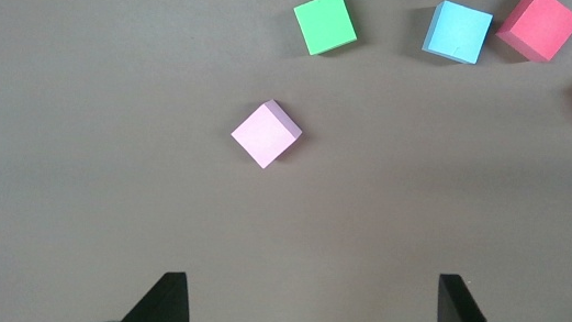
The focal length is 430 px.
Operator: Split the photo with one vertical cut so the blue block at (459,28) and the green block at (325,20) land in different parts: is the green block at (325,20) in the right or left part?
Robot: Left.
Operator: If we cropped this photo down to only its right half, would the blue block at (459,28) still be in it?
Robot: Yes.
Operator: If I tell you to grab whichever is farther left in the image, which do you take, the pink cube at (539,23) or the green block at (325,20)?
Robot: The green block.
